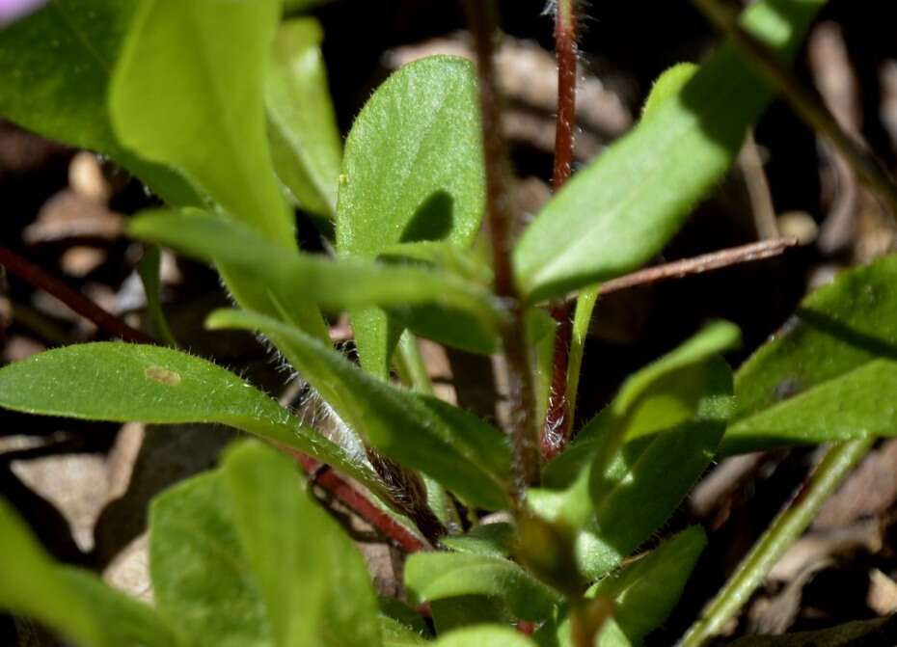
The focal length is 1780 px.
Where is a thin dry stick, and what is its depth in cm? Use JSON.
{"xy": [701, 263], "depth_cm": 19.3}
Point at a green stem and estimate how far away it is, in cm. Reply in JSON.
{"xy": [579, 342], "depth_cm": 18.7}
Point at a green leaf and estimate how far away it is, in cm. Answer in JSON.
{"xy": [316, 271], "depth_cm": 12.8}
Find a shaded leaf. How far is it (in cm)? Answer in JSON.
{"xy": [409, 177], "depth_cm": 17.6}
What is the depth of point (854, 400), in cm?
17.3
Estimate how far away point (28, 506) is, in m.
0.212
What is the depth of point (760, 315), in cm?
22.9
